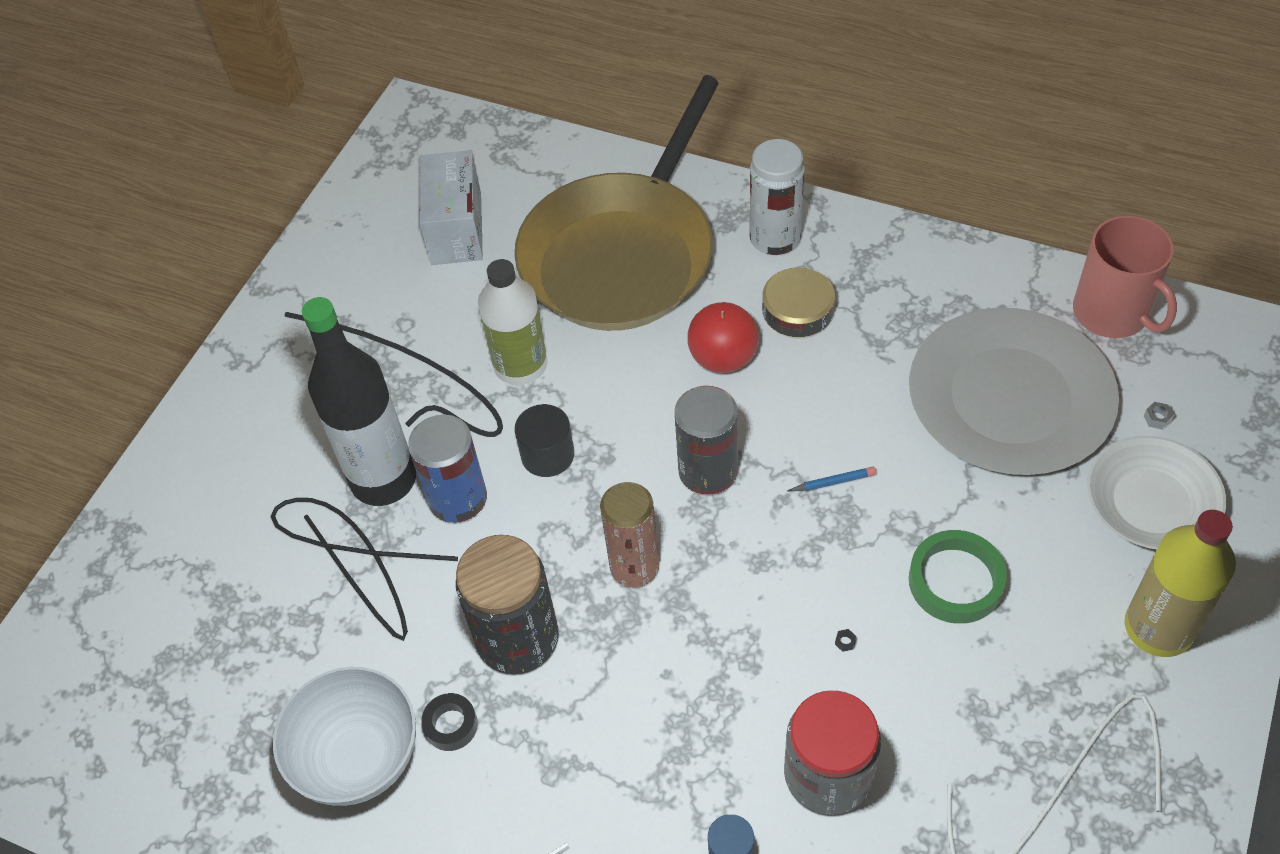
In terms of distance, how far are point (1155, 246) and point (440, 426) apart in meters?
0.83

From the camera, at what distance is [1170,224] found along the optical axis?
254.7 centimetres

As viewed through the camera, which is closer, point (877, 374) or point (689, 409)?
point (689, 409)

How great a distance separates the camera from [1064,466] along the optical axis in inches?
60.80

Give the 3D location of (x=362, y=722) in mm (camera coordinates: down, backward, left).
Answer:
(298, -1439, 279)

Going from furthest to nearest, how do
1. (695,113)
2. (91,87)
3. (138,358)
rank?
(91,87) → (138,358) → (695,113)

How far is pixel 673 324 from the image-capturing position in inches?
67.20

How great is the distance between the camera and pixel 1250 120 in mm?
2678

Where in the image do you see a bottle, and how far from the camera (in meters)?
(357, 412), 1.442 meters

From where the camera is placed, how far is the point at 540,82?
2849 mm

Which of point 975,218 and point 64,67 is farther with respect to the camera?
point 64,67

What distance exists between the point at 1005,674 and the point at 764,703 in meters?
0.24

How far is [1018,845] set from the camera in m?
1.33

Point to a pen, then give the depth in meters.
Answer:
(835,479), 1.561 meters

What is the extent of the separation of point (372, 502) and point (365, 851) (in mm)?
388

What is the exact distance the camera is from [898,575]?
150.2 centimetres

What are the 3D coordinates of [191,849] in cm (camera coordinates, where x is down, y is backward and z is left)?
(40.8, -138.1, 43.3)

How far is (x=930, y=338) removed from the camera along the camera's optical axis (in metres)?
1.65

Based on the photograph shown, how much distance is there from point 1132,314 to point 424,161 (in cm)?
86.4
